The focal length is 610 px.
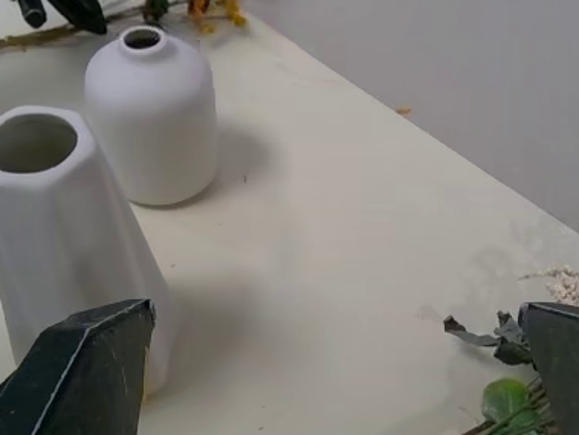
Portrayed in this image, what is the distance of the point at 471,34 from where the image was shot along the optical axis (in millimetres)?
526

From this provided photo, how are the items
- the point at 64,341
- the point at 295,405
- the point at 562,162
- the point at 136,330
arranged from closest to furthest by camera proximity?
the point at 64,341, the point at 136,330, the point at 295,405, the point at 562,162

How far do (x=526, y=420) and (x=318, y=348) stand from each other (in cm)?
10.7

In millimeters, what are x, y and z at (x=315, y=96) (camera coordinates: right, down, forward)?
(19, -88, 452)

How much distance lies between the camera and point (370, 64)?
48.4 centimetres

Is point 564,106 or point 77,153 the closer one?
point 77,153

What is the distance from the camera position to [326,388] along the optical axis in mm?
302

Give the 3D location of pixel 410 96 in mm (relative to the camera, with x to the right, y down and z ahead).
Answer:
(91, -91, 465)

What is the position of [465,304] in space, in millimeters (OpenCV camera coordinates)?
(101, 50, 344)

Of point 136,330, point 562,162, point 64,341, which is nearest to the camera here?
point 64,341

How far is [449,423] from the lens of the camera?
0.967ft

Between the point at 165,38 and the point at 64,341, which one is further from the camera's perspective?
the point at 165,38

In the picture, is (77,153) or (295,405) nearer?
(77,153)

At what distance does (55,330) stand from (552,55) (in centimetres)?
52.8

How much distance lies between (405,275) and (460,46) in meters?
0.249

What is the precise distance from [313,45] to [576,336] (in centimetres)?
43.6

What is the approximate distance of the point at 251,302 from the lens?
13.05 inches

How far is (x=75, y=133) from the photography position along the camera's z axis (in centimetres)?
20.7

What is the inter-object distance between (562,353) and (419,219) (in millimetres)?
298

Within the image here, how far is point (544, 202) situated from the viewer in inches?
15.90

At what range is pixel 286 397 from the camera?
0.297 metres

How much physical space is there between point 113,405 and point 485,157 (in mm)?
388

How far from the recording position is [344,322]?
32.8cm
